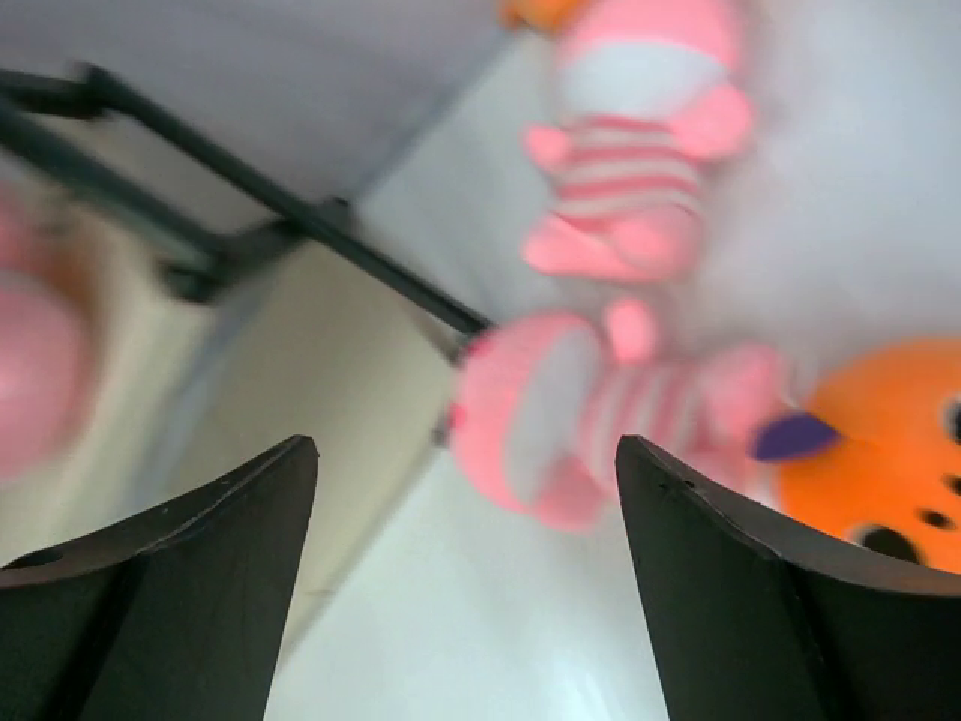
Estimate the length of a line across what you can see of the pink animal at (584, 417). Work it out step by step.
Real size ≈ 16.8 cm
Edges: (451, 440), (780, 384)
Apparent size = √((780 − 451)² + (440 − 384)²) = 334 px
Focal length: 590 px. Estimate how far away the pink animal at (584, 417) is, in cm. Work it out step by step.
Depth = focal length × real size ÷ apparent size = 590 × 16.8 ÷ 334 = 29.7 cm
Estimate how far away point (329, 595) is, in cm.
48.3
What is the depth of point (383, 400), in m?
0.435
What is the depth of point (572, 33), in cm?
31.0
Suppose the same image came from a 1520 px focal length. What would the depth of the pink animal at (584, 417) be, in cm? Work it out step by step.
Depth = focal length × real size ÷ apparent size = 1520 × 16.8 ÷ 334 = 76.5 cm
